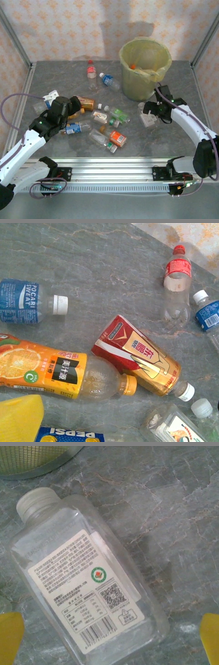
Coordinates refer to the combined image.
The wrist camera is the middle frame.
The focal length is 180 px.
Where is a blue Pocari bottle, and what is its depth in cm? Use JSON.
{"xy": [25, 303], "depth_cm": 24.5}
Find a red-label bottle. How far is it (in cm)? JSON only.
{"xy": [178, 282], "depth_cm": 41.0}
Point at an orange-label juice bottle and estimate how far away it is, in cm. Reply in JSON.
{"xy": [52, 369], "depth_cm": 21.9}
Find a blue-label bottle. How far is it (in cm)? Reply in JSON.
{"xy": [216, 321], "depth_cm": 38.4}
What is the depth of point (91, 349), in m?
0.310
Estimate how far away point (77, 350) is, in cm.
30.0
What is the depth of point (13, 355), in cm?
20.7
